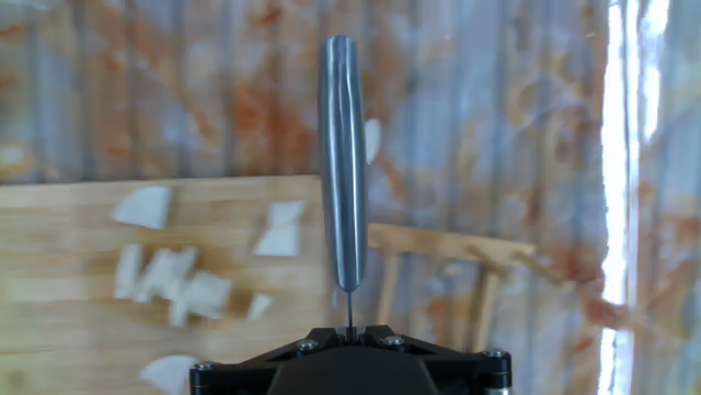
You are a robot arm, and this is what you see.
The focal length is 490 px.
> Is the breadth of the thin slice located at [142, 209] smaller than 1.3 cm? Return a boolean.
False
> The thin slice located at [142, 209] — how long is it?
4.3 cm.
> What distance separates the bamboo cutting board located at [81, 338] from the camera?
42.8 cm.
